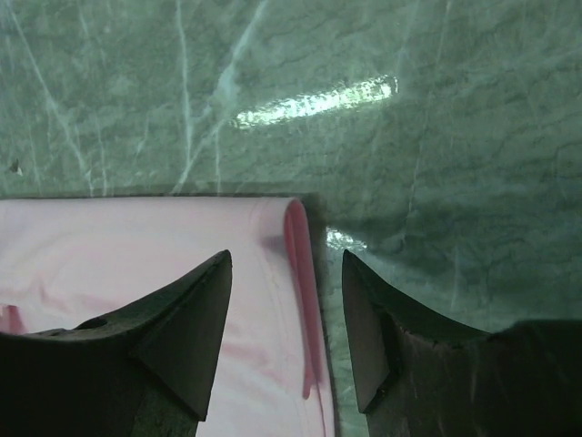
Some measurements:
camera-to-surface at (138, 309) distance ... 87 millimeters.
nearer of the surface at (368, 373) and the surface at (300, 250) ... The surface at (368, 373).
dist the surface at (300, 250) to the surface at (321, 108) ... 65 millimeters.
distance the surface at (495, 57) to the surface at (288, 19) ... 79 millimeters.
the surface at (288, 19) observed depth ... 144 millimeters.
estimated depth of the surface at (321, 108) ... 149 millimeters.
